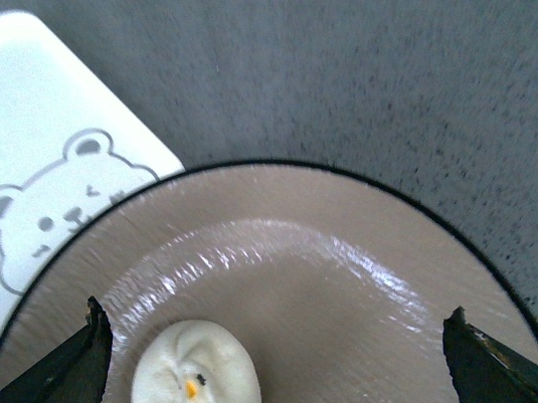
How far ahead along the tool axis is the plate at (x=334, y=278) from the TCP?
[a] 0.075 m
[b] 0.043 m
[a]

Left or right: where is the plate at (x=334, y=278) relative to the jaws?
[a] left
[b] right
[b]

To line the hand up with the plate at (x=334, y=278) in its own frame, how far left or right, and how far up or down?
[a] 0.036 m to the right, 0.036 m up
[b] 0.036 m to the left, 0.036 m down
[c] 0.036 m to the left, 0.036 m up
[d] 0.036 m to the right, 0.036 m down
[d]

